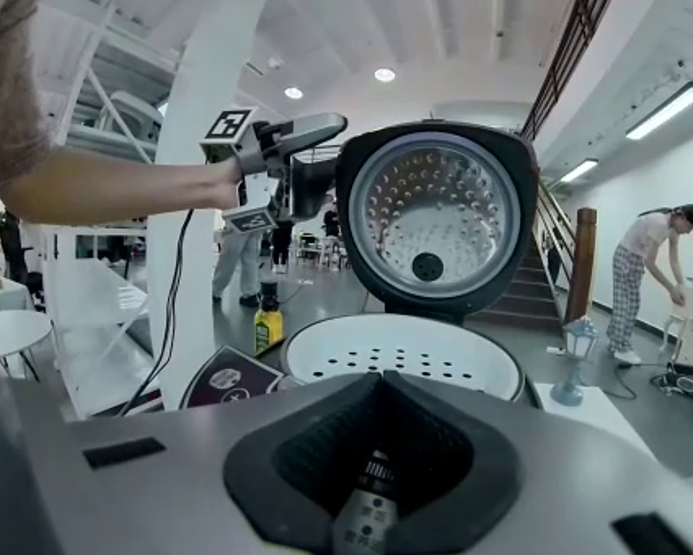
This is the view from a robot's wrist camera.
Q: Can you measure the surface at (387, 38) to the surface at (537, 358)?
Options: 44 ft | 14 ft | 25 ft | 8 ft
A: 25 ft
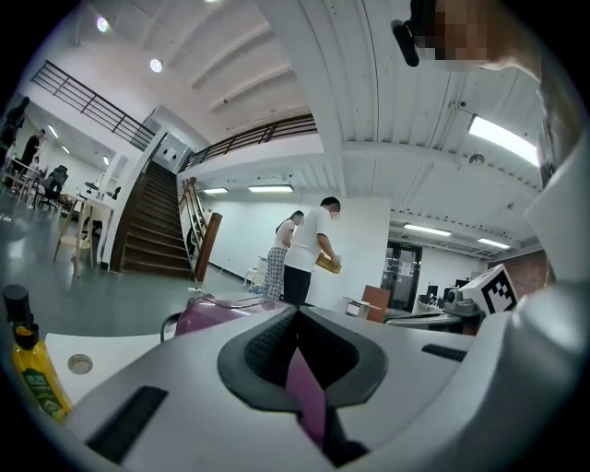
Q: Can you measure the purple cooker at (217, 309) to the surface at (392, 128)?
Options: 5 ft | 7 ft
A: 7 ft
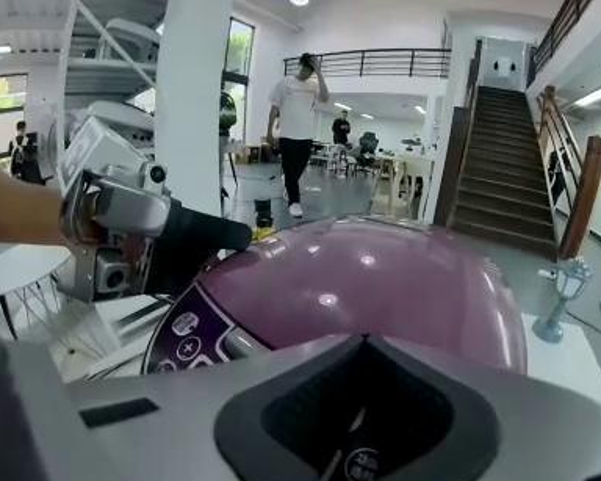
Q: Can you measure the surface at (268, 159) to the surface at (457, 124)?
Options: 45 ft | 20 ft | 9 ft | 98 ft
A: 20 ft
